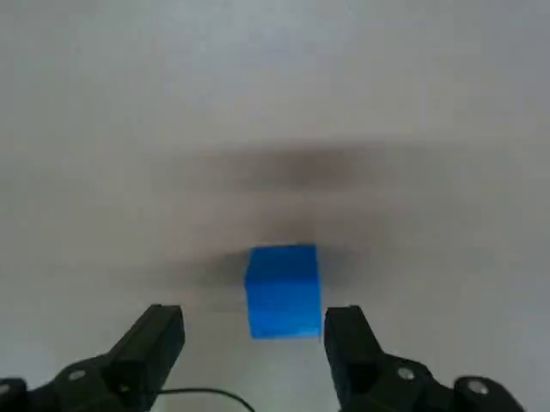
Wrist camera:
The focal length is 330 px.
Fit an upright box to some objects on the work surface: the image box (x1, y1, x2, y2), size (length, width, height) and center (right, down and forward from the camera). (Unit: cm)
- blue cube: [245, 245, 321, 338]; [4.8, 4.8, 4.9]; [0.7, 5.8, 24.1] cm

